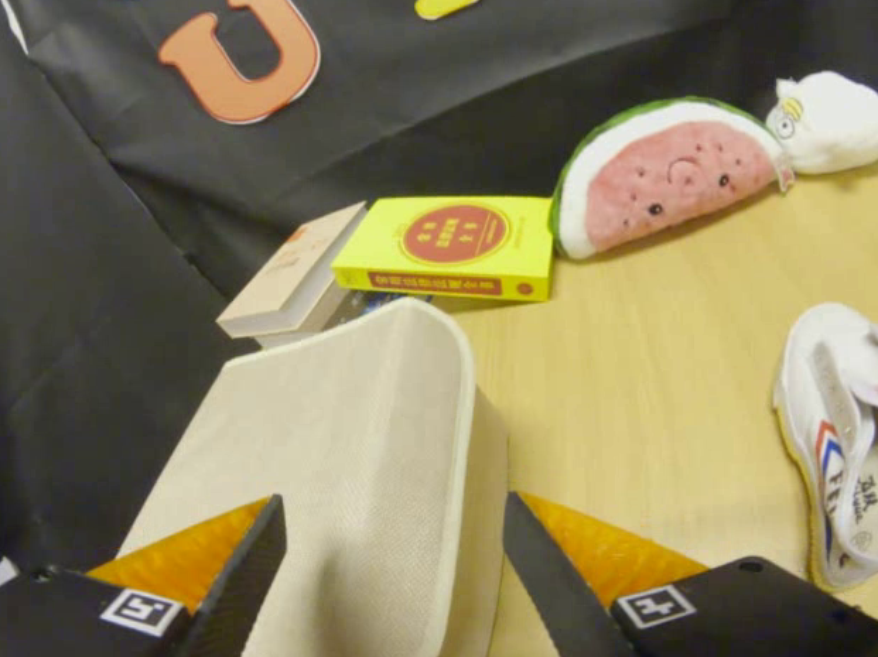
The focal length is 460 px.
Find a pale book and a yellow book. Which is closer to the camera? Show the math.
Pale book: pixel (296, 276), depth ~ 59.6 cm
Yellow book: pixel (455, 246), depth ~ 52.0 cm
Compare the depths: 52.0 < 59.6
Answer: yellow book
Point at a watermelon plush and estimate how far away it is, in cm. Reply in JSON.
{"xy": [668, 171], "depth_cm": 39.6}
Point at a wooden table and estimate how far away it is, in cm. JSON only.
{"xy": [660, 375], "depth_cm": 32.6}
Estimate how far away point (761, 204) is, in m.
0.402
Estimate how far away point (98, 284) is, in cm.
81.4
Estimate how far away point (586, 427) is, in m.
0.327
